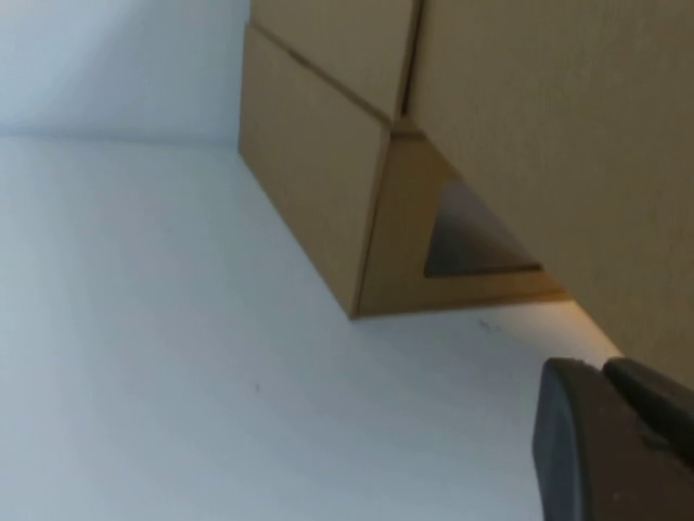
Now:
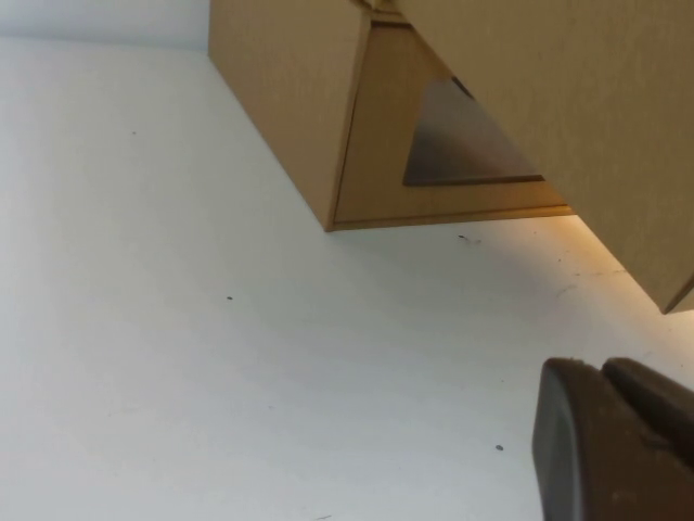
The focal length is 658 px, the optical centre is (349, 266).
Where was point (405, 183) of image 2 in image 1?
[425, 275]
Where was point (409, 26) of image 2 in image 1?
[424, 137]
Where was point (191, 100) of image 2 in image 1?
[224, 195]
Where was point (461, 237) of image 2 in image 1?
[476, 322]
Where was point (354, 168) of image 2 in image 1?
[376, 261]
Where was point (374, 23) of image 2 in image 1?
[393, 135]
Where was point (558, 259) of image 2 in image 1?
[571, 344]
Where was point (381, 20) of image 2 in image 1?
[399, 131]
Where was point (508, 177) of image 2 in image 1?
[520, 265]
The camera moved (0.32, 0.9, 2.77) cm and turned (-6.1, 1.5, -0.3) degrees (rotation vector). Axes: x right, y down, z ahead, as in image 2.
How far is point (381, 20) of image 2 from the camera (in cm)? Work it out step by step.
Same point in image 1: (399, 131)
Lens distortion: small
Without the rotation = (399, 131) rotated by (6.1, -1.5, 0.3) degrees = (384, 57)
Disparity in y = 57 − 20 = 37 px
Pixels from centre = 57 − 266 = -209 px
Depth = (focal length × move down − pixels from centre × move ahead) ÷ disparity = (658 × 0.9 − (-209) × 2.77) ÷ 37 = (592.2 − (-578.93)) ÷ 37 = 1171.13 ÷ 37 = 31.7 cm
